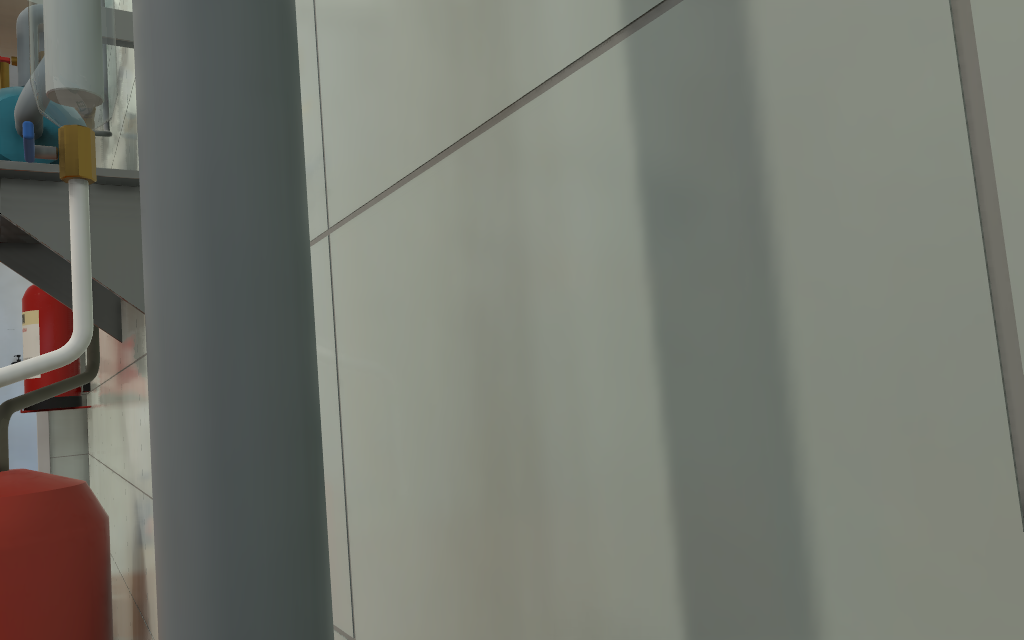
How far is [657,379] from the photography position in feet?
0.572

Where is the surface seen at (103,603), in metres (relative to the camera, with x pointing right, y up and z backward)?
(-0.608, -0.422, -1.096)

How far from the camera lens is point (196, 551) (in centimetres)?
12.9

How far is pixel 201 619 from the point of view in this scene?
128 mm

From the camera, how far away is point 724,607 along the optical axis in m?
0.159

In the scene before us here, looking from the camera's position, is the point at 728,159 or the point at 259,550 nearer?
the point at 259,550

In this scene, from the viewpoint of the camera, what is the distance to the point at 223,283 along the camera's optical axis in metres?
0.133

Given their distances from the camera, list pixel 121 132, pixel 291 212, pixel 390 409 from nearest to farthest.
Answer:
pixel 291 212 → pixel 390 409 → pixel 121 132

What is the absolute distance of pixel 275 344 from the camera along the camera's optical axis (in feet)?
0.449

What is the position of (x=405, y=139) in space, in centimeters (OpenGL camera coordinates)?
(-4.2, 7.1, -29.0)

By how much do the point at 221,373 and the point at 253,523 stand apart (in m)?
0.027

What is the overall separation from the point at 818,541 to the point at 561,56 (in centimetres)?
13.8

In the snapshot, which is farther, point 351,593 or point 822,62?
point 351,593

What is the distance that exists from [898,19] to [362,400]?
10.45 inches

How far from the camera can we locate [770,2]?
14.5 cm

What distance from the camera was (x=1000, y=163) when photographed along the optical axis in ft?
0.365

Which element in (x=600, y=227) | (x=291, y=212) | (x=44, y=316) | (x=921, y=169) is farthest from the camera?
(x=44, y=316)

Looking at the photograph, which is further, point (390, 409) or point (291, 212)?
point (390, 409)

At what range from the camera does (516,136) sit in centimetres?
22.3

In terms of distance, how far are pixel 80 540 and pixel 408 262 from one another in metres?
1.018

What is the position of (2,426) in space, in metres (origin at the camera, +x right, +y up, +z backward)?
(-0.760, -0.159, -1.099)

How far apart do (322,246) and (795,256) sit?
0.926ft

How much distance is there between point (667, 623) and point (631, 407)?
0.168 ft
